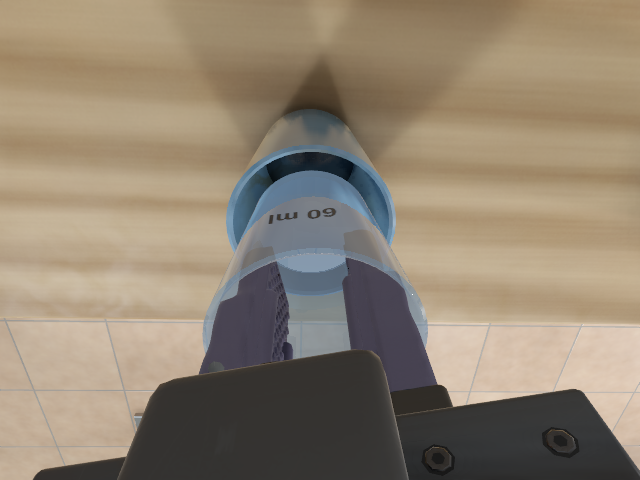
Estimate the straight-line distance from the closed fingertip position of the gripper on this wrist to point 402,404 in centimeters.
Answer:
8.1

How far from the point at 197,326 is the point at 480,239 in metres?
1.283

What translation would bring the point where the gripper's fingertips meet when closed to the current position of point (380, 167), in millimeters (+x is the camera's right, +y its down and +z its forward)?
(42, -60, 123)

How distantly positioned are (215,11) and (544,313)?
327 mm

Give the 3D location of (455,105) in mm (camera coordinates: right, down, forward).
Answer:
(85, -84, 262)

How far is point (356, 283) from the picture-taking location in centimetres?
12.2

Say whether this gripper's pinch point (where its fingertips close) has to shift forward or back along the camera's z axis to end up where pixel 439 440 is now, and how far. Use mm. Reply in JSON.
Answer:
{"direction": "back", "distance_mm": 93}

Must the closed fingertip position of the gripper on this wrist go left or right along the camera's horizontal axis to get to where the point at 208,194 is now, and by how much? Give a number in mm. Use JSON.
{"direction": "left", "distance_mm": 74}

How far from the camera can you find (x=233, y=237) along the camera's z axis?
18.9cm

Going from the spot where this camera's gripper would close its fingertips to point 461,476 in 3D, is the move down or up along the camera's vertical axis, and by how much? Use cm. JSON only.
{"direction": "down", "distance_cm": 2.2}

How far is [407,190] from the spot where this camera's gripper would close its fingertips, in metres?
0.152

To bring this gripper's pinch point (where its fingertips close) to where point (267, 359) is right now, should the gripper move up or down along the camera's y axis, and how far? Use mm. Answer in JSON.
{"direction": "down", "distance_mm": 18}

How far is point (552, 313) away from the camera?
0.345 meters

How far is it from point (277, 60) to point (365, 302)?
0.607 ft

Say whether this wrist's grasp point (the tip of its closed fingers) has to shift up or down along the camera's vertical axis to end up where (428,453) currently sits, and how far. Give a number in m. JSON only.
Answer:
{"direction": "down", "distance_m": 0.021}

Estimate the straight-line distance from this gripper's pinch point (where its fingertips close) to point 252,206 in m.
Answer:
0.083

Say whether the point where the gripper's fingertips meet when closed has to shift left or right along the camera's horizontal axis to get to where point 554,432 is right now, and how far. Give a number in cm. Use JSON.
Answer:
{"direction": "right", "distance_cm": 3.7}

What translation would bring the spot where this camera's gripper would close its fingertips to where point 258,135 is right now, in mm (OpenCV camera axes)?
(-37, -78, 110)

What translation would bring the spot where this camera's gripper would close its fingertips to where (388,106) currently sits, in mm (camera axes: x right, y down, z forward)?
(45, -95, 104)

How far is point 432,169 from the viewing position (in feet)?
0.925
